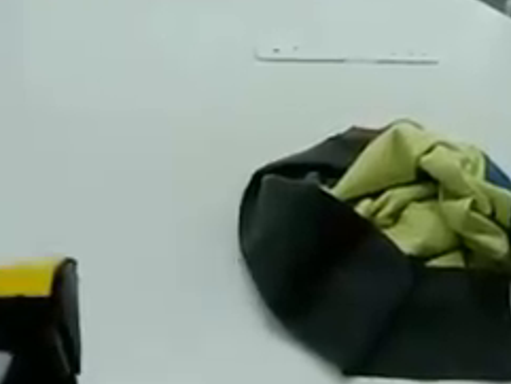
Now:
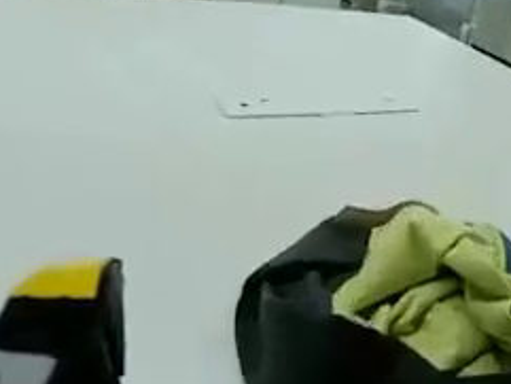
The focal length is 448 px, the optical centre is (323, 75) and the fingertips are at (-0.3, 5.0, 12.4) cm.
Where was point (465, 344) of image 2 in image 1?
[434, 237]
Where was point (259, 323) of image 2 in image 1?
[258, 199]
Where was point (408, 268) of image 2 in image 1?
[389, 170]
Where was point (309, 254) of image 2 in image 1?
[312, 158]
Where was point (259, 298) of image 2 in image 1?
[261, 181]
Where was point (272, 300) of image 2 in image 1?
[271, 179]
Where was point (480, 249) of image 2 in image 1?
[451, 155]
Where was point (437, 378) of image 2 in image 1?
[403, 260]
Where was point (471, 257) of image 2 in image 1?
[443, 162]
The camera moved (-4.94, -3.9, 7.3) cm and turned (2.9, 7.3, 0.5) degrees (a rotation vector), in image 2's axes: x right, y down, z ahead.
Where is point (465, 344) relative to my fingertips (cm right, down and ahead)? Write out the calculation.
Same point in image 1: (434, 237)
Lens distortion: too large to triangulate
Depth ~ 24.5 cm
Right of the camera ~ 9.3 cm
Down from the camera ~ 17.7 cm
From the fingertips = (right, down, depth) - fingertips = (9.3, 17.7, 24.5) - (-0.3, 5.0, 12.4) = (9.6, 12.7, 12.1) cm
If I closed now, would that point be between the fingertips? no
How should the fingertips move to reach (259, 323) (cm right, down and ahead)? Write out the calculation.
Same point in image 1: (258, 199)
Lens distortion: too large to triangulate
Depth ~ 23.7 cm
Right of the camera ~ -3.8 cm
Down from the camera ~ 14.9 cm
From the fingertips = (right, down, depth) - fingertips = (-3.8, 14.9, 23.7) - (-0.3, 5.0, 12.4) = (-3.5, 9.9, 11.3) cm
If I closed now, would that point be between the fingertips? no
